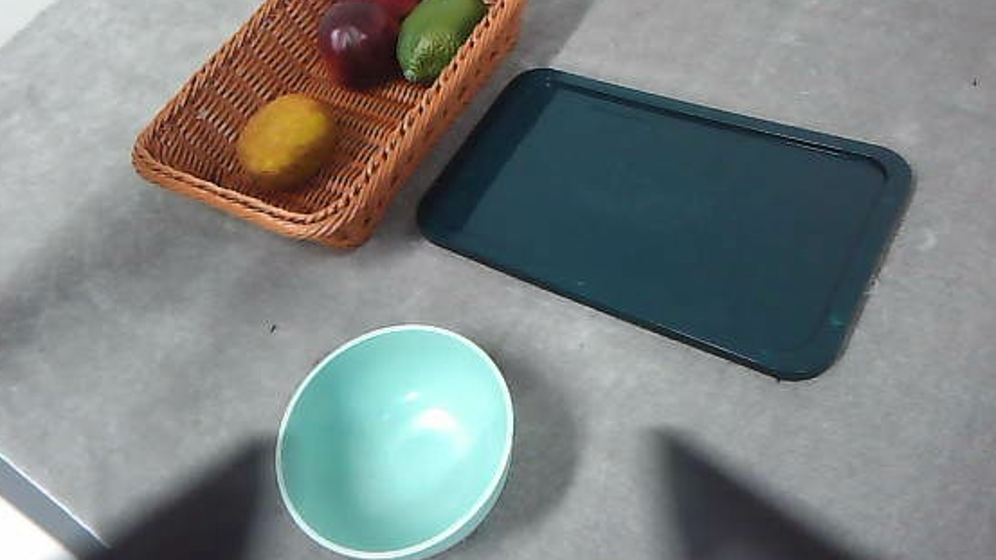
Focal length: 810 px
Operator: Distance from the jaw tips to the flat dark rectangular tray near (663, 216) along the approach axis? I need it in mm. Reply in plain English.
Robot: 364 millimeters from the fingertips.
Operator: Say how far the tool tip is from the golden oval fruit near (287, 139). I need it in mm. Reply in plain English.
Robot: About 442 millimeters from the golden oval fruit near (287, 139).
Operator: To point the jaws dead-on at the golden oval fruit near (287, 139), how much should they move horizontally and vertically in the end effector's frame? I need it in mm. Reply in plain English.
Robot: The gripper should go 116 millimeters left and 47 millimeters down.
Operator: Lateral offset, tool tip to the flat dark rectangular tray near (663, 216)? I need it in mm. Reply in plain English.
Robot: I'd say 121 millimeters right.
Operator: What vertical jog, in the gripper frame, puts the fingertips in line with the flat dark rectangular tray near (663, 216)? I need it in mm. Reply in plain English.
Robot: It's 81 millimeters down in the gripper's frame.
